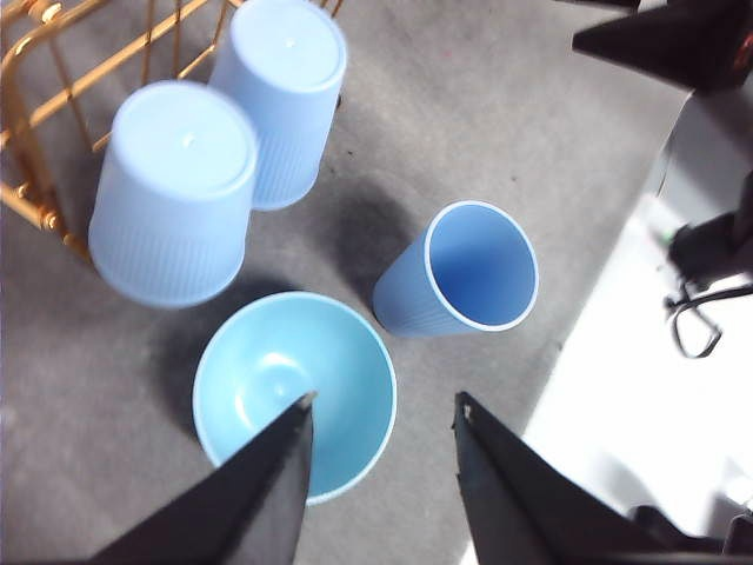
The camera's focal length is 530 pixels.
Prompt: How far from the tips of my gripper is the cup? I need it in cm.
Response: 27.8cm

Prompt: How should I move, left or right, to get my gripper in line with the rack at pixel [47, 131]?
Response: Left

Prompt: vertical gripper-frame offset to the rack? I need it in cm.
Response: 4.2cm up

